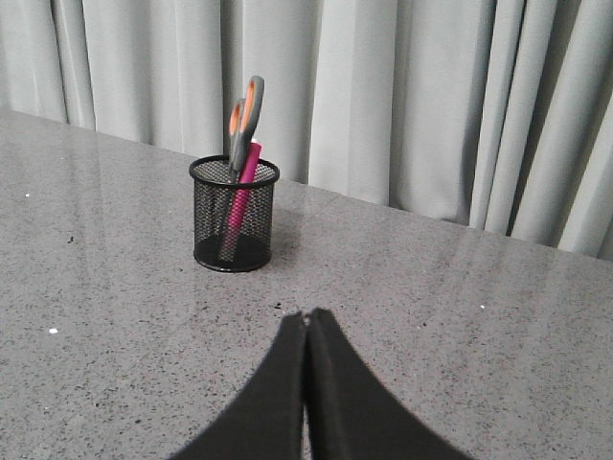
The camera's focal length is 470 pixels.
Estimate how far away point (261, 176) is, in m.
0.483
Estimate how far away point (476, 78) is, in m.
0.605
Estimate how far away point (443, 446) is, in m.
0.062
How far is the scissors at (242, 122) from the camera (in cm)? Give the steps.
Real size: about 9.6 cm
Edge pixels: (229, 165), (258, 75)
Apparent size = sqrt((258 - 229)^2 + (165 - 75)^2) = 95 px
Depth = focal length * real size / apparent size = 470 * 9.6 / 95 = 47.5 cm
